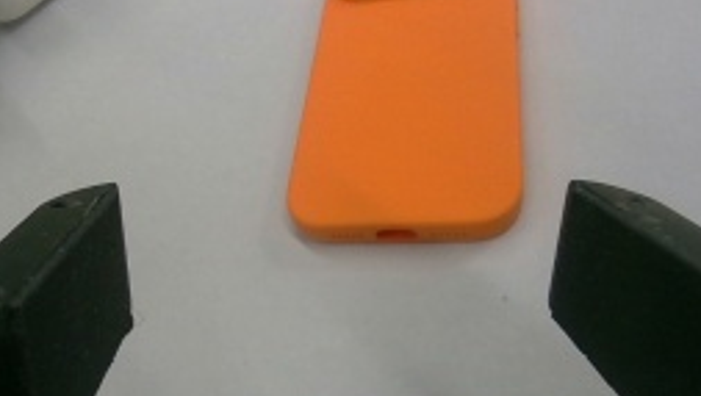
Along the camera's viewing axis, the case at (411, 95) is 0.214 m out.
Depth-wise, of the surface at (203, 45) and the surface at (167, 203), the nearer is the surface at (167, 203).
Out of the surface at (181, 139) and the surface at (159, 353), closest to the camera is the surface at (159, 353).
